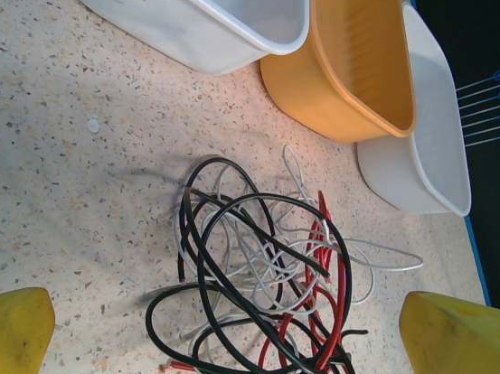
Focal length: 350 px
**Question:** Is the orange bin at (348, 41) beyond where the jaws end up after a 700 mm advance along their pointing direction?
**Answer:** No.

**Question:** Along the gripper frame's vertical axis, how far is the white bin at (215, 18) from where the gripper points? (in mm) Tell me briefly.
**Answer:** 66 mm up relative to the gripper axis.

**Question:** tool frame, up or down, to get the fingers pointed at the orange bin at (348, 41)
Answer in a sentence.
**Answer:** It's up in the gripper's frame.

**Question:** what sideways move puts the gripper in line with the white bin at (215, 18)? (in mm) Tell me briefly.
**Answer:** Best guess: 6 mm to the left.

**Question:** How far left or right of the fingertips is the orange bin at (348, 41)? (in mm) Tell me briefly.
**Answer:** 139 mm to the right or so.

